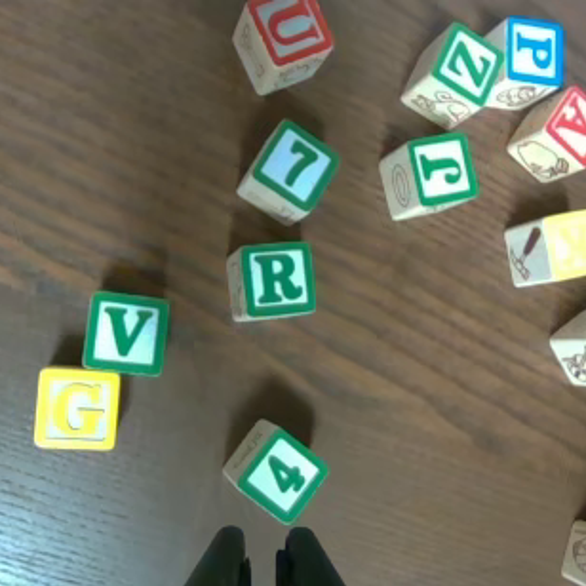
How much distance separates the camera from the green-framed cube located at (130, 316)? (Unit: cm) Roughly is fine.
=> About 24 cm
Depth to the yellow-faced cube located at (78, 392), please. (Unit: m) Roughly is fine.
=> About 0.24 m
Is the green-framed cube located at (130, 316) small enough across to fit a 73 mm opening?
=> Yes
